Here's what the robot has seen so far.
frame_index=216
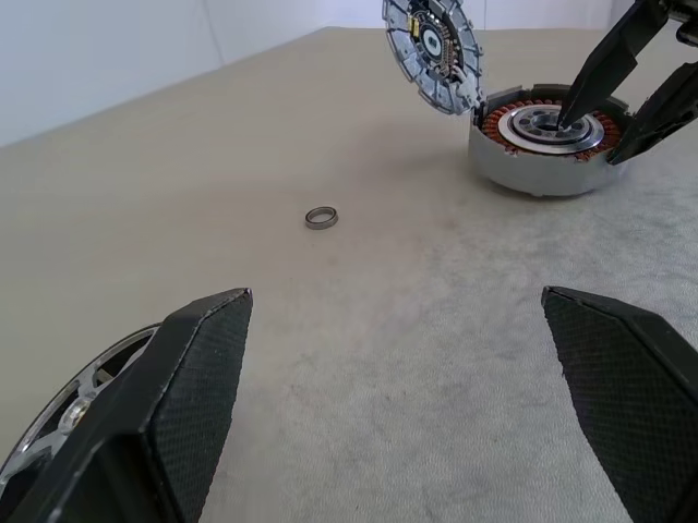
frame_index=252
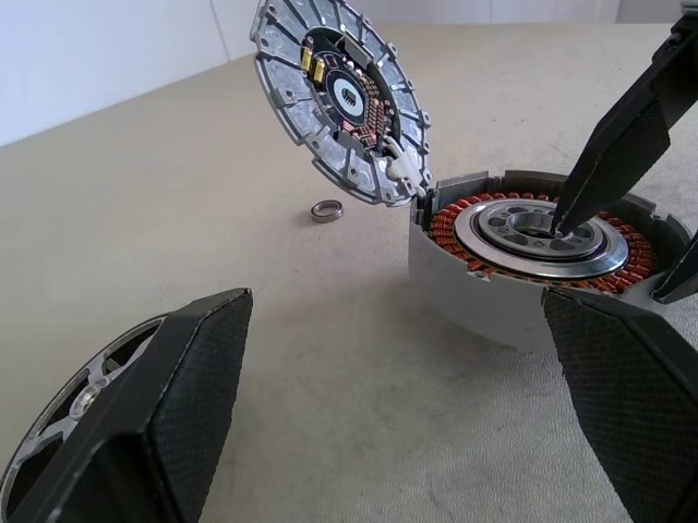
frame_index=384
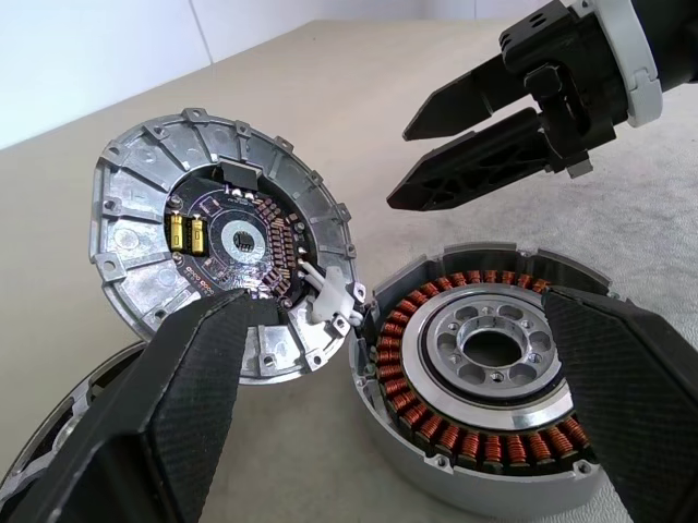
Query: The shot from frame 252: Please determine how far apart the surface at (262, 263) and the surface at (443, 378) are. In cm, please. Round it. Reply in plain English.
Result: As the crow flies, the surface at (262, 263) to the surface at (443, 378) is 12 cm.
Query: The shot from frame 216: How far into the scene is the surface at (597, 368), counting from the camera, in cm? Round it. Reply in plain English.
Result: Along the camera's viewing axis, the surface at (597, 368) is 8 cm out.
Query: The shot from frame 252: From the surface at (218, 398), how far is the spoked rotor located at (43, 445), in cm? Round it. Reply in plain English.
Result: The distance separating the surface at (218, 398) and the spoked rotor located at (43, 445) is roughly 9 cm.
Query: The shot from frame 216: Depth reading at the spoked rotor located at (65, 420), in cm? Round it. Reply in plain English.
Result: The spoked rotor located at (65, 420) appears at a camera distance of 13 cm.
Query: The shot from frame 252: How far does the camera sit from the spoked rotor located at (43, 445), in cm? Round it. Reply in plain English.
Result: The spoked rotor located at (43, 445) has a depth from the camera of 13 cm.
